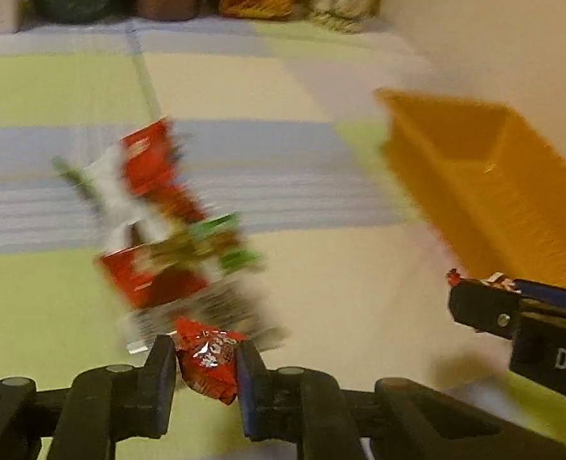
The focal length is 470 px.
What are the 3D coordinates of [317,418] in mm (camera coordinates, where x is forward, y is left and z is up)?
(82, -7, -34)

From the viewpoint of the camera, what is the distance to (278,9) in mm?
645

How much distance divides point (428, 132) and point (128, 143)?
288 millimetres

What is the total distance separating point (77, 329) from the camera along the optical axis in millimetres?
247

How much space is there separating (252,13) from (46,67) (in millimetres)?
317

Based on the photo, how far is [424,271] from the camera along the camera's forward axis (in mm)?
358

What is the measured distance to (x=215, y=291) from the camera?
0.881ft

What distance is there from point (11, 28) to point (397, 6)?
634 millimetres

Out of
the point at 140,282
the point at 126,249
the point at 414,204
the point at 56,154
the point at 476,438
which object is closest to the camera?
the point at 476,438

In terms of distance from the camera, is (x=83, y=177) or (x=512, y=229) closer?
(x=83, y=177)

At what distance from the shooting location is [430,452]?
69 mm

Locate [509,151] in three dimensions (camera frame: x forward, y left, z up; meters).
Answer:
(0.491, -0.261, 0.088)

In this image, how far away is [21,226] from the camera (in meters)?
0.285

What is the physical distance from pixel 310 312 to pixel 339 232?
0.084 meters

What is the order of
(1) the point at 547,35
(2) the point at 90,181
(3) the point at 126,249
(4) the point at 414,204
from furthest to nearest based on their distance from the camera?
(1) the point at 547,35, (4) the point at 414,204, (2) the point at 90,181, (3) the point at 126,249

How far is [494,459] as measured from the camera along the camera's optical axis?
6.5 centimetres

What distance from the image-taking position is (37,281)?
259 millimetres

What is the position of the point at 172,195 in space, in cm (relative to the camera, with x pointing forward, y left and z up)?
(31.9, 7.5, 2.4)

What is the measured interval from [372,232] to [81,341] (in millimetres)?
234

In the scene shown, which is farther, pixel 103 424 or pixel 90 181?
pixel 90 181

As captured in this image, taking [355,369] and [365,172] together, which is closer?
[355,369]

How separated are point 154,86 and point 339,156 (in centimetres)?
19.9

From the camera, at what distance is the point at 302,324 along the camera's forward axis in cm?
29.4
